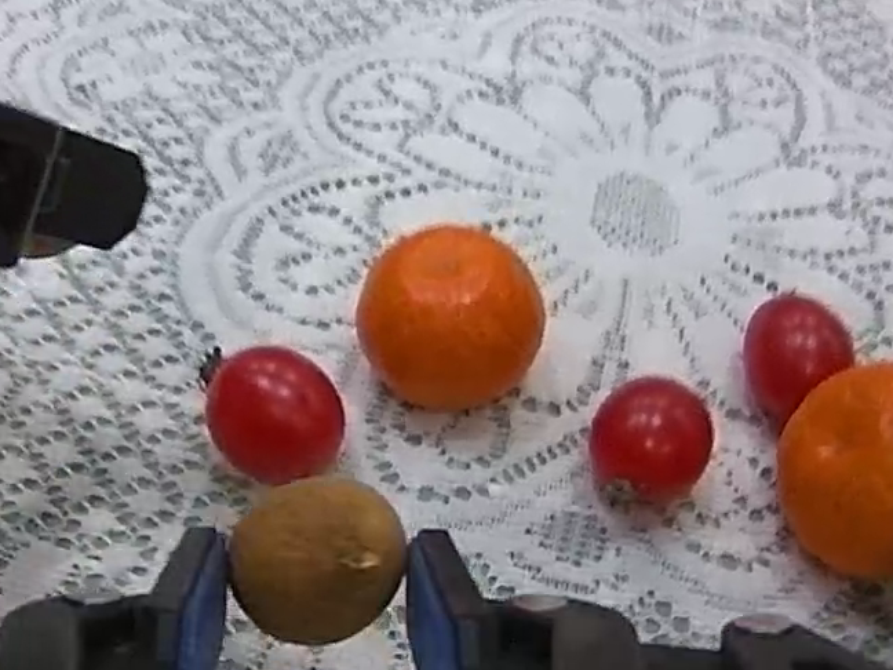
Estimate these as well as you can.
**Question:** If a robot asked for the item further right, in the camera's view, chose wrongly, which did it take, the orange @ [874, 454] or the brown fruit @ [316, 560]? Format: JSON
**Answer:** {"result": "the brown fruit"}

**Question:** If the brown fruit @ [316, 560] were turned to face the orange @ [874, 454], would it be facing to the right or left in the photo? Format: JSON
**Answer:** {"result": "right"}

